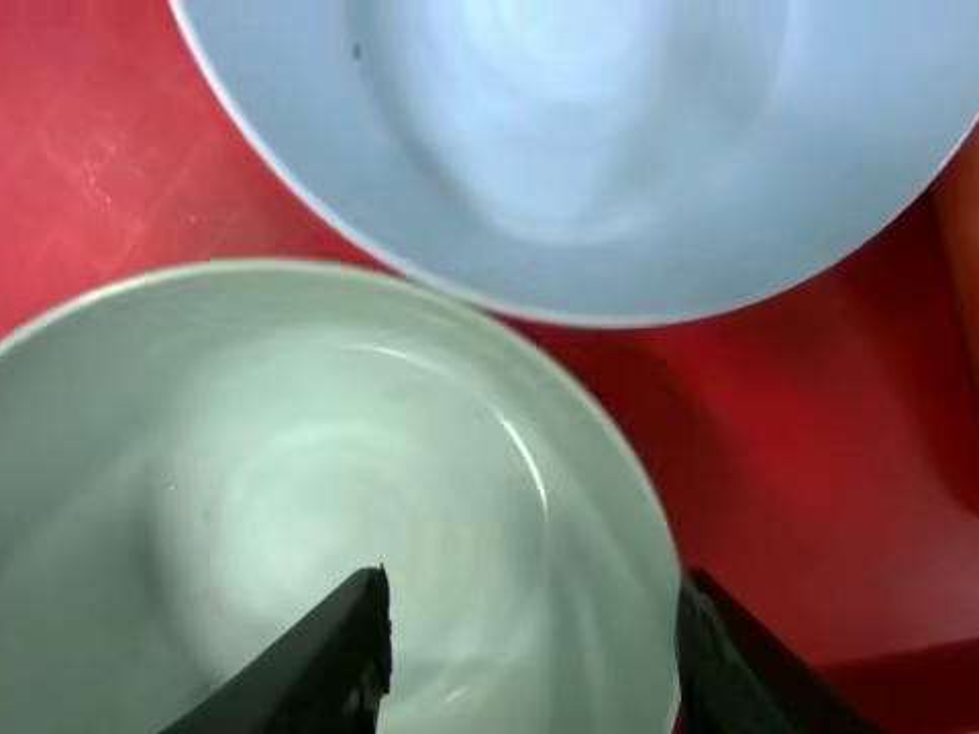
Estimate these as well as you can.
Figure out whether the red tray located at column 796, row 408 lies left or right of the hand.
Right, judging by the image.
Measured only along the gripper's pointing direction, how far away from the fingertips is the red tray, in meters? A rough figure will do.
Estimated 0.06 meters.
